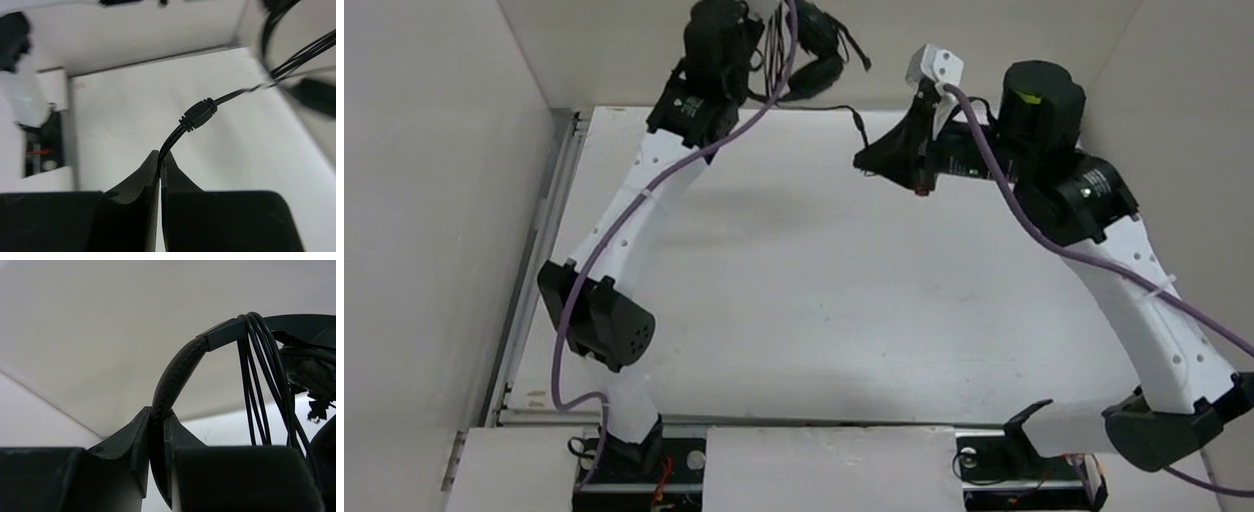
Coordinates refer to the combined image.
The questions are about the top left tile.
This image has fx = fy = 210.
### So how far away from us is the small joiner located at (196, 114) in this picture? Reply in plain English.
In this image, the depth of the small joiner located at (196, 114) is roughly 11.4 cm.

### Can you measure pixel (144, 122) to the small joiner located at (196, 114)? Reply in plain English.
Between pixel (144, 122) and the small joiner located at (196, 114), the distance is 55.5 cm.

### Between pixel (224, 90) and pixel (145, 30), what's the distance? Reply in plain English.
A string stretched from pixel (224, 90) to pixel (145, 30) would measure 37.3 cm.

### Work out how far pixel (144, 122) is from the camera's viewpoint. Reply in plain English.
From the lens, pixel (144, 122) is about 66.1 cm away.

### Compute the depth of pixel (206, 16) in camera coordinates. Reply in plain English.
Pixel (206, 16) lies at roughly 81.4 cm from the camera.

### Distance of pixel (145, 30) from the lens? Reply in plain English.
Seen from the camera, pixel (145, 30) lies at a depth of 77.9 cm.

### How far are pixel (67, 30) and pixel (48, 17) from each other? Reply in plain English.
The distance of pixel (67, 30) from pixel (48, 17) is about 6.5 cm.

